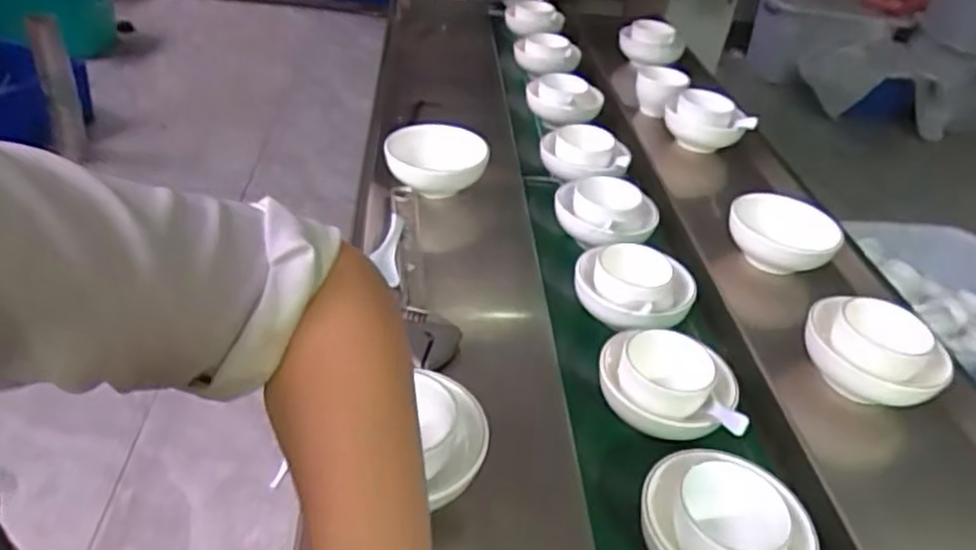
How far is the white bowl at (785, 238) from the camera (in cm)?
79.3
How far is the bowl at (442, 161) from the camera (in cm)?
83.7
